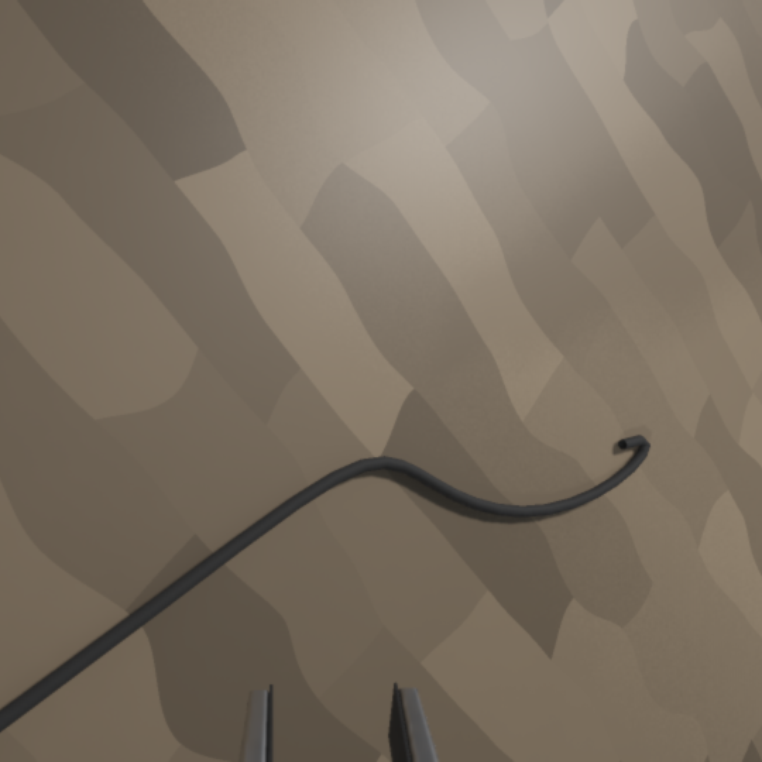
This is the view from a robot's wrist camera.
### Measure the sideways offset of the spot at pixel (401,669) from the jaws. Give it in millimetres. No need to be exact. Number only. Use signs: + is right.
29

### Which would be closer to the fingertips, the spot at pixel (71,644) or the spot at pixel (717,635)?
spot at pixel (71,644)

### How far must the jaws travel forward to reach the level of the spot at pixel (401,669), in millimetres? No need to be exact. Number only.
70

